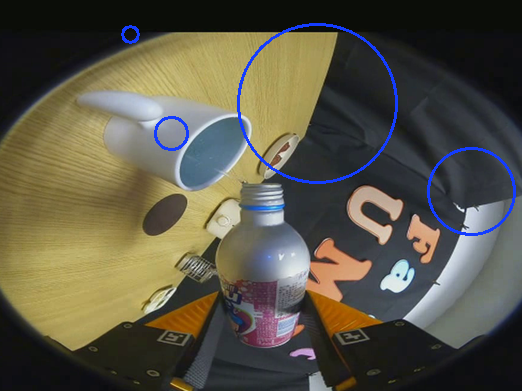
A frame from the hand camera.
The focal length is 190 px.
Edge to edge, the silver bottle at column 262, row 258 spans 5.9 cm.
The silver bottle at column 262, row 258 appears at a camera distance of 10.6 cm.
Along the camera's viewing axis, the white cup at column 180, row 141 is 9.9 cm out.
